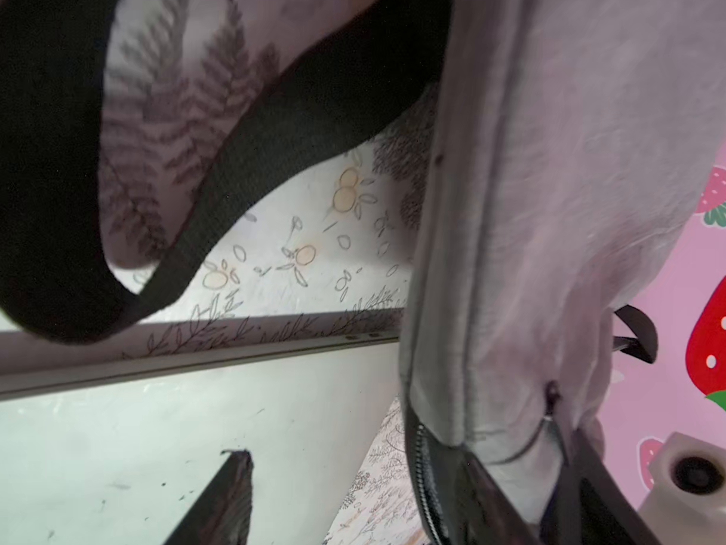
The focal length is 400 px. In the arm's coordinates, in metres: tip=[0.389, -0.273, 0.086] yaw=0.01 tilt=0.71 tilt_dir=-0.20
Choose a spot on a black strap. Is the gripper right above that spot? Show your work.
Black strap: pixel (27, 124)
Going straight down, the gripper lands at: (238, 314)
Error right in the picture ≈ -0.032 m
Error up in the picture ≈ 0.069 m
Picture right, in the arm's axes = (cos(yaw), sin(yaw)) = (cos(0.01), sin(0.01)) = (1.000, 0.010)
Picture up, in the arm's axes = (-sin(yaw), cos(yaw)) = (-0.010, 1.000)
Move = error right × picture right + error up × picture up = -0.032 × (1.000, 0.010) + 0.069 × (-0.010, 1.000) = (-0.033, 0.069) m
Goal = tip + move = (0.389, -0.273) + (-0.033, 0.069) = (0.356, -0.204) m
Length of the move = √((-0.033)² + 0.069²) = 0.076 m
Lined up (within 0.02 m)? 0.076 ≥ 0.02, so no
